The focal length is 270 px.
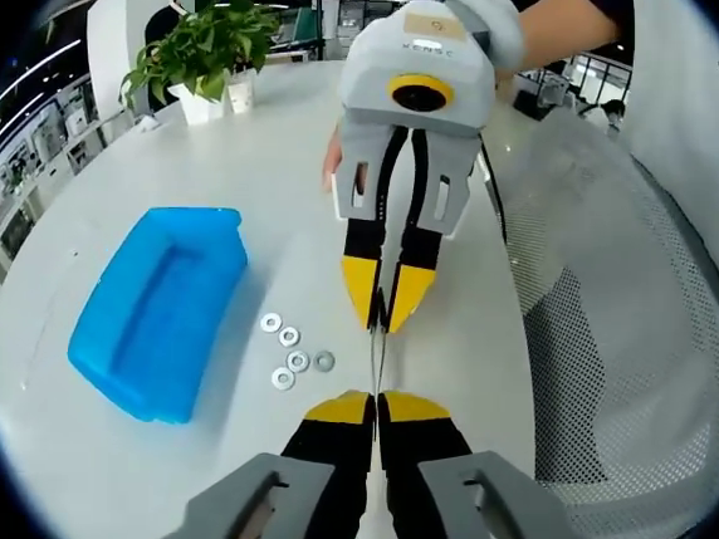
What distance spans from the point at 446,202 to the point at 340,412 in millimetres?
120

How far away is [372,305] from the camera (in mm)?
159

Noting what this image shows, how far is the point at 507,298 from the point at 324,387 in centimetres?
16.8

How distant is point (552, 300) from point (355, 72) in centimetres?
24.4

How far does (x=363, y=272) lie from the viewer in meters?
0.15

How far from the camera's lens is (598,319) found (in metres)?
0.15

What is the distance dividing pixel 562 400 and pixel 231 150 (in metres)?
0.54

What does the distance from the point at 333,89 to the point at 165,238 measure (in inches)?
26.59

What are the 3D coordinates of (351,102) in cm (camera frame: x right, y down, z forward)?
(-0.5, -7.8, 10.7)

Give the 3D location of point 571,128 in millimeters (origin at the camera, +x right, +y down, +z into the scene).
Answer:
(247, -170, 205)

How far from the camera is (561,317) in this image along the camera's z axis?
187 mm

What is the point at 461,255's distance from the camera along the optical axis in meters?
0.24

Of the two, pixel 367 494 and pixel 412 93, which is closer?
pixel 412 93

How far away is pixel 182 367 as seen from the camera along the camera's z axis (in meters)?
0.14

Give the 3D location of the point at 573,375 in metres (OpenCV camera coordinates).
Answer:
(0.173, 0.086, 0.150)

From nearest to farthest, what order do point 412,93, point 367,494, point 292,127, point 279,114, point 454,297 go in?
point 412,93 → point 367,494 → point 454,297 → point 292,127 → point 279,114

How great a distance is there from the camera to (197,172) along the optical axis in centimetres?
33.8

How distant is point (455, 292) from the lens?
0.21 metres

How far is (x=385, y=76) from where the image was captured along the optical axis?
3.24 inches

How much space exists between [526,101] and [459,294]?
510.7 cm

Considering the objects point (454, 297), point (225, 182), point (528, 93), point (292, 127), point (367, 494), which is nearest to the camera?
point (367, 494)

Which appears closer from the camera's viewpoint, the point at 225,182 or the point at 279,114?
the point at 225,182
